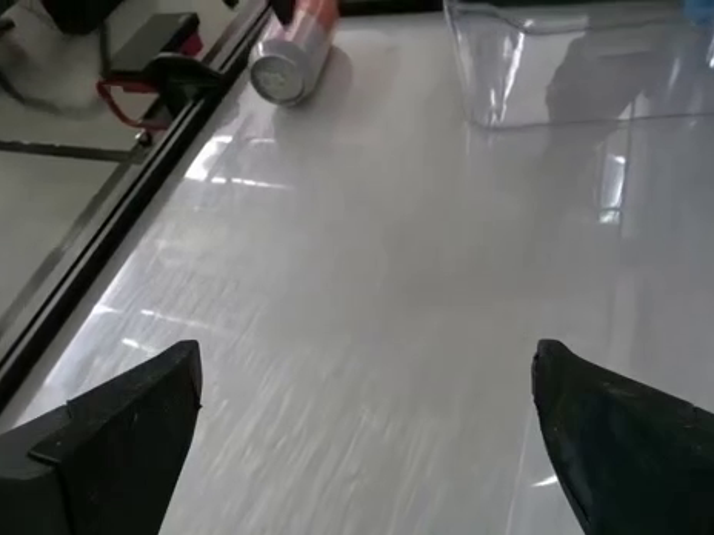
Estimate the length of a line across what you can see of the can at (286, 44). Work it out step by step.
Actual size ≈ 6.4 cm
Endpoints: (262, 36), (326, 59)
Size in pixels = √((326 − 262)² + (59 − 36)²) = 68 px
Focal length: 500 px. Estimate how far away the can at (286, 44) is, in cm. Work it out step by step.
Distance from the camera = focal length × actual size / size in pixels = 500 × 6.4 / 68 = 47.1 cm
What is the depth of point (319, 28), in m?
0.48
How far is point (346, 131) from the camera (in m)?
0.45
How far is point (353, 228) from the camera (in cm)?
38.3
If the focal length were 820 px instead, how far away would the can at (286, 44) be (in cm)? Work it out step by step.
Distance from the camera = focal length × actual size / size in pixels = 820 × 6.4 / 68 = 77.2 cm
